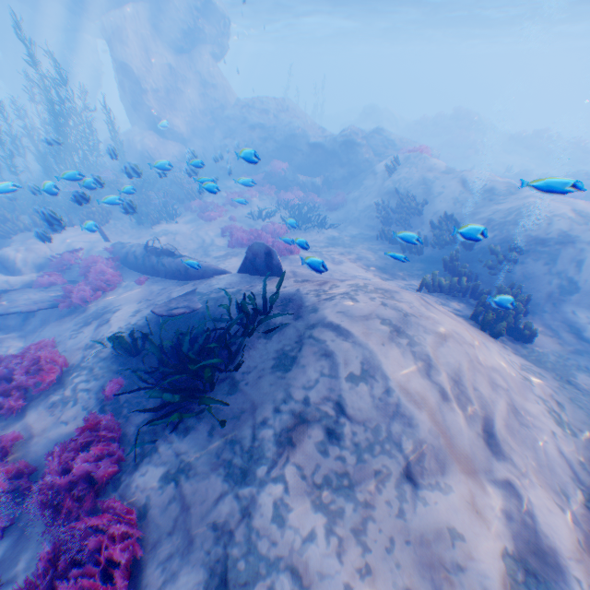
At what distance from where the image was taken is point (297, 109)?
24.7m

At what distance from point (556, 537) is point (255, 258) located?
7.33m

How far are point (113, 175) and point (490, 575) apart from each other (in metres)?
23.4

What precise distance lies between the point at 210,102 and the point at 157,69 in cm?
419

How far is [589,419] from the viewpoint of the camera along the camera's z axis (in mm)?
5145

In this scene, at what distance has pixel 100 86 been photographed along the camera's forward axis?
3331 centimetres

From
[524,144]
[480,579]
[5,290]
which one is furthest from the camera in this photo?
[524,144]

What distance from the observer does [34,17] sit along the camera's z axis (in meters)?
25.5

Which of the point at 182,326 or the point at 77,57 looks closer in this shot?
the point at 182,326

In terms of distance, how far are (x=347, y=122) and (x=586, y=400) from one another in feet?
130

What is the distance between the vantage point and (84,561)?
10.5 feet

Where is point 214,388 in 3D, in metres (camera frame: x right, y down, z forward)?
(-1.27, 1.47, 4.63)

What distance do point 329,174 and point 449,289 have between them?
530 inches

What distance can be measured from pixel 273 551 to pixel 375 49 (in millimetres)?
78981

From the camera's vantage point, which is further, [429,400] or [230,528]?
[429,400]

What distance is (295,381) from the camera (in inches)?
162

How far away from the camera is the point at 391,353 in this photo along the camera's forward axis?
4.14m

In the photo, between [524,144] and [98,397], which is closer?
[98,397]

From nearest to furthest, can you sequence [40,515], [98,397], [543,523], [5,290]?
1. [543,523]
2. [40,515]
3. [98,397]
4. [5,290]

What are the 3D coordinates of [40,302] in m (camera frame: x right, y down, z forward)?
(-8.27, 0.25, 9.57)

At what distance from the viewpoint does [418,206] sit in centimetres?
1423

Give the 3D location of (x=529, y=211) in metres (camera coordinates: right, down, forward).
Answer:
(7.87, -2.80, 9.89)

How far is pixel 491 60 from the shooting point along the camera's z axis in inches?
3029
